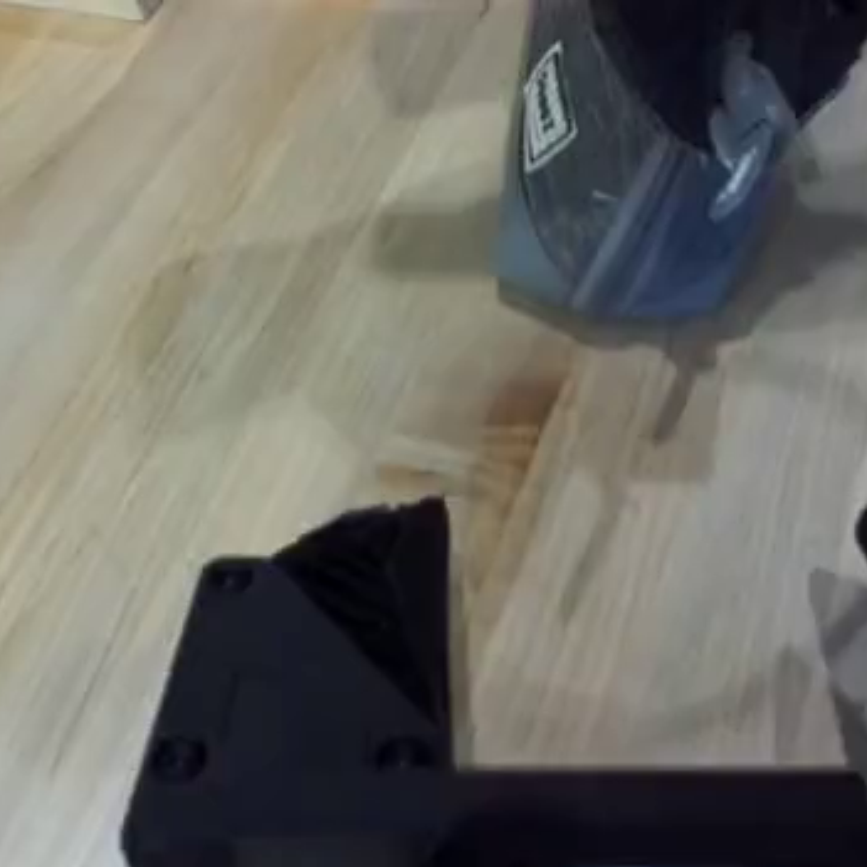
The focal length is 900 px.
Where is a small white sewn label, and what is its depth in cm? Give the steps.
Location: (549, 114)
Endpoints: (550, 50), (550, 161)
Span in pixels = 161 − 50 = 111 px
Physical span ≈ 3.0 cm
Depth = focal length × physical span ÷ span in pixels = 900 × 3.0 ÷ 111 = 24.3 cm
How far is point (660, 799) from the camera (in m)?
0.099
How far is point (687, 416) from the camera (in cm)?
27.5
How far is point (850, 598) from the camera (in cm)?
24.4
